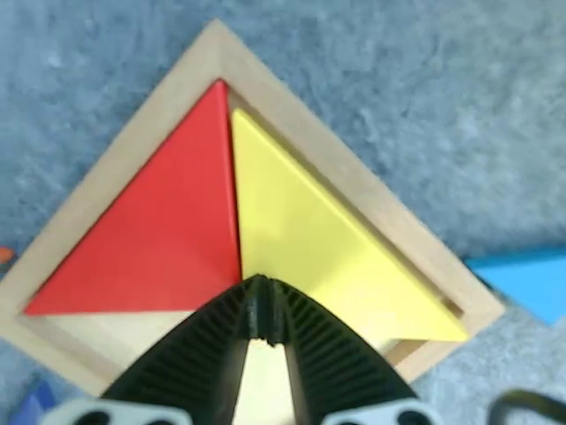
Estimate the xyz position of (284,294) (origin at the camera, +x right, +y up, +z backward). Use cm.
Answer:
(-0.3, -2.3, -11.1)

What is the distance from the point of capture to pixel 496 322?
0.452 feet

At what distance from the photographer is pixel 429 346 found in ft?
0.429

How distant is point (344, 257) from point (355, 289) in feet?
0.038

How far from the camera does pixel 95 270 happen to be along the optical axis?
0.120 metres

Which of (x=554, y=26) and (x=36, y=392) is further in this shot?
(x=36, y=392)

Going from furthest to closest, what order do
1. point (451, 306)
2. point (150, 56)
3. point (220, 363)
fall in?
point (451, 306), point (150, 56), point (220, 363)

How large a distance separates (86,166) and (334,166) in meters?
0.073

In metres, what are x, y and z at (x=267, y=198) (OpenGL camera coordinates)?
(-0.007, 0.004, -0.112)

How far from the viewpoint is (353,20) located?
10.5 cm

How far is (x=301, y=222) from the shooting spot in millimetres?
115

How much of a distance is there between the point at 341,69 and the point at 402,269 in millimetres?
61

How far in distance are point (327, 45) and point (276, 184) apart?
0.129ft

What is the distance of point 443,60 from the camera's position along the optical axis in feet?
0.355

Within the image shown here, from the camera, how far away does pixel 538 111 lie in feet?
0.370

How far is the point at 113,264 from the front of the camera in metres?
0.119

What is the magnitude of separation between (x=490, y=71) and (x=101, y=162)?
0.358 ft

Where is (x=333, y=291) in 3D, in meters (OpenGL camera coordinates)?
(0.012, -0.024, -0.123)

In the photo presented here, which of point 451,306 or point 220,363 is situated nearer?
point 220,363

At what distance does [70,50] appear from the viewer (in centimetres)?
10.7

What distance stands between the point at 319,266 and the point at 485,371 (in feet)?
0.257

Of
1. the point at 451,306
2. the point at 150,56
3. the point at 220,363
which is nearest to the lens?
the point at 220,363

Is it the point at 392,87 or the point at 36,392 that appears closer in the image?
the point at 392,87
